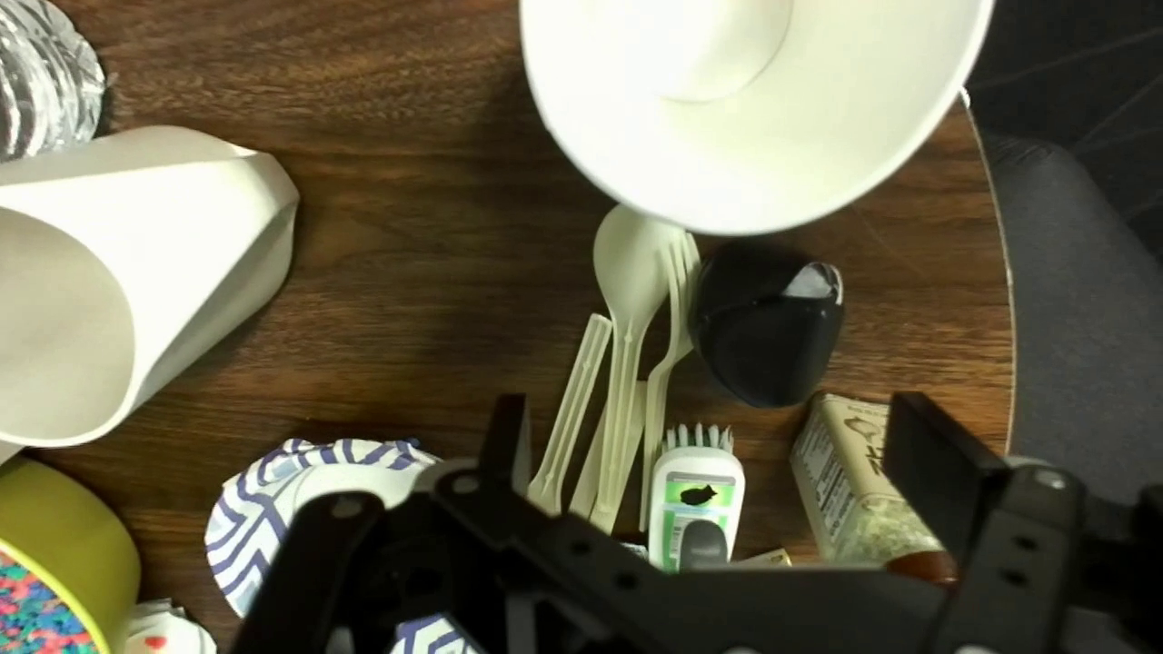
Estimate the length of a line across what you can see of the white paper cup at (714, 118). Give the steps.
Real size ≈ 8.2 cm
Endpoints: (542, 118), (941, 118)
Apparent size = 941 - 542 = 399 px
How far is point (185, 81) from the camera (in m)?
0.251
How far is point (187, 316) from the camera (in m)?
0.186
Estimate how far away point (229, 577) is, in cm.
31.4
